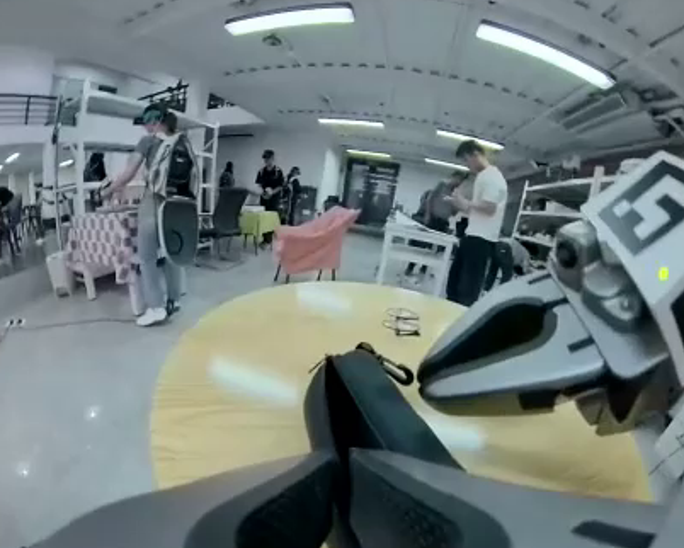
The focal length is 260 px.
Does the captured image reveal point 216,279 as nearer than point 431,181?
Yes

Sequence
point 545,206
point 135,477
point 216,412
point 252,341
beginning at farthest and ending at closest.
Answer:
point 545,206
point 135,477
point 252,341
point 216,412

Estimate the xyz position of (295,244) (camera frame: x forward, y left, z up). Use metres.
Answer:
(2.226, 0.402, 0.263)

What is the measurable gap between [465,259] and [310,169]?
4.150m

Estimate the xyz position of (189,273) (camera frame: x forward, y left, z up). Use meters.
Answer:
(2.699, 1.729, 0.061)

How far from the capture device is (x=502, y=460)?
0.540ft

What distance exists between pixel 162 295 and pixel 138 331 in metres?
0.308

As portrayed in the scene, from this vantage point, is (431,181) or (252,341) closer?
(252,341)

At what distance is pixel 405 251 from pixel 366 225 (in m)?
3.183

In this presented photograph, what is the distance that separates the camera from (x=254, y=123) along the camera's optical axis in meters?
5.200

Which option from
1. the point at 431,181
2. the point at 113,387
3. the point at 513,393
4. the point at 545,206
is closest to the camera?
the point at 513,393

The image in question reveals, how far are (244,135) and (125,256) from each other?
4880mm

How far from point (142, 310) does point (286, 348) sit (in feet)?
6.654

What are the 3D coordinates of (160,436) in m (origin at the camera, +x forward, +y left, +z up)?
(0.144, 0.140, -0.117)

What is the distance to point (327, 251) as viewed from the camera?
7.722ft

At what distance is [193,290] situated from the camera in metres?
2.290

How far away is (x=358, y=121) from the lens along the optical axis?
4487mm

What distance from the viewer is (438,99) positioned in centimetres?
371.0

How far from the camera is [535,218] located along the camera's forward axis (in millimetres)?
3672

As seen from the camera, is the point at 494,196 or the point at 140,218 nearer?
the point at 140,218

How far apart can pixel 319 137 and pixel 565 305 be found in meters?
5.775

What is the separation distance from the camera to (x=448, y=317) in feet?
1.581

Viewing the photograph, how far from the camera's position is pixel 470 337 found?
0.161 meters
